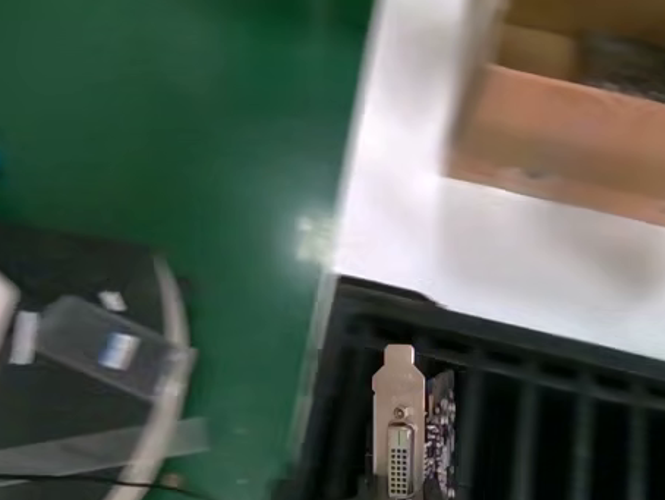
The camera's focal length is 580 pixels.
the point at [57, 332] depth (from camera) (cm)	94.8
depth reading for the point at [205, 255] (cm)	127.3
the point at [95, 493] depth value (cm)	86.3
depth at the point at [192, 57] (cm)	150.0
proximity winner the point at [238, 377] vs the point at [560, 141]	point at [560, 141]
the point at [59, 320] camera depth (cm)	95.6
